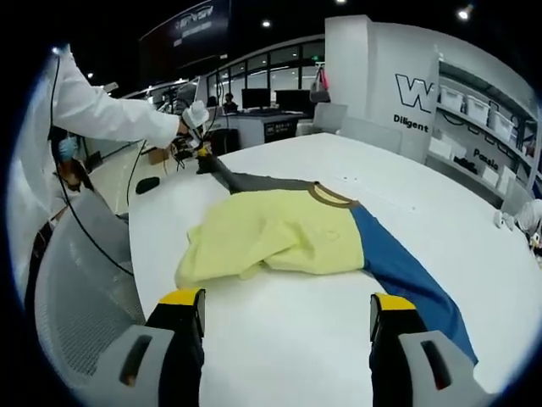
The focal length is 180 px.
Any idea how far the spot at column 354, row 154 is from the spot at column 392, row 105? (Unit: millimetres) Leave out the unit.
2005

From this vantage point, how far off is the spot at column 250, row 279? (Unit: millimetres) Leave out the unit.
244

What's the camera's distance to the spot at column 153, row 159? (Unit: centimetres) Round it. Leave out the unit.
296

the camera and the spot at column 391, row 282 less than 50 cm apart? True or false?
true

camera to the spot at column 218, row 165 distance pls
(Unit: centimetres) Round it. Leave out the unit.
54

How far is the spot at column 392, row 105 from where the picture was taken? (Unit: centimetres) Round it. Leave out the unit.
178

